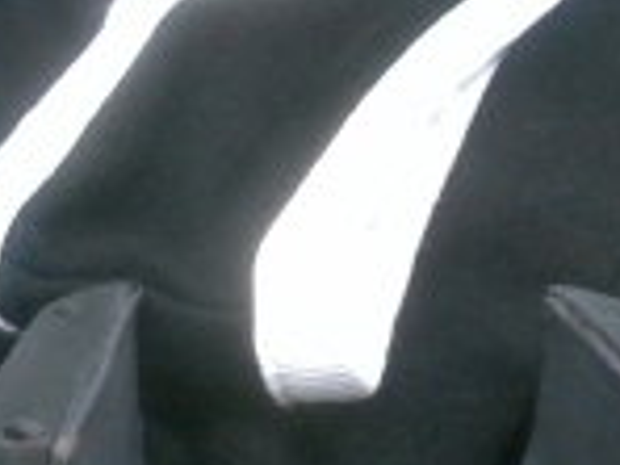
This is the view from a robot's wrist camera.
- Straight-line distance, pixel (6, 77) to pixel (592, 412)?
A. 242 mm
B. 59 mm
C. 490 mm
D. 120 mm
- D.
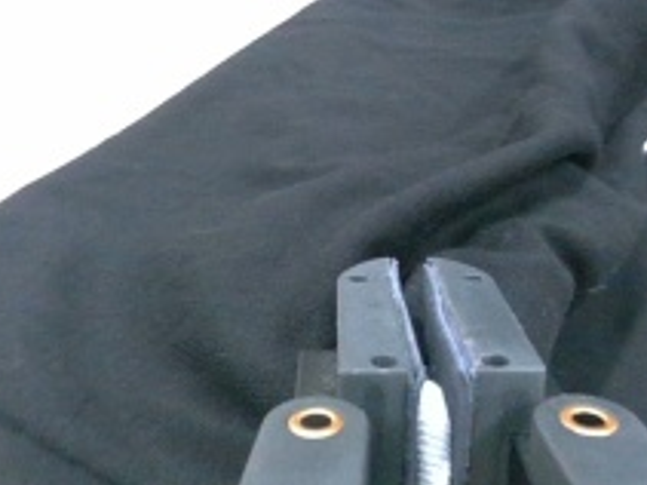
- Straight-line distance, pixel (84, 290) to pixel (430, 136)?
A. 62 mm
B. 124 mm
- B.
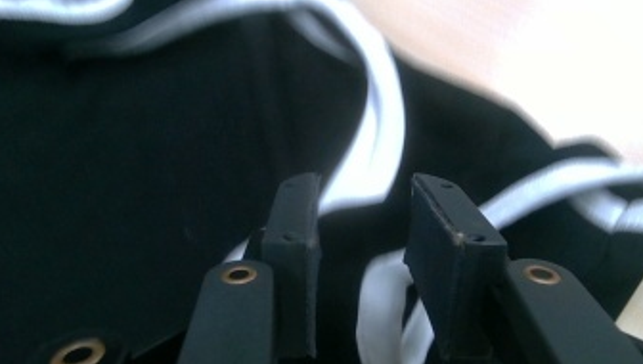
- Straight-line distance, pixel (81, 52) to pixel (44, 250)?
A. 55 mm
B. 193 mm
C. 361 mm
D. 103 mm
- D.
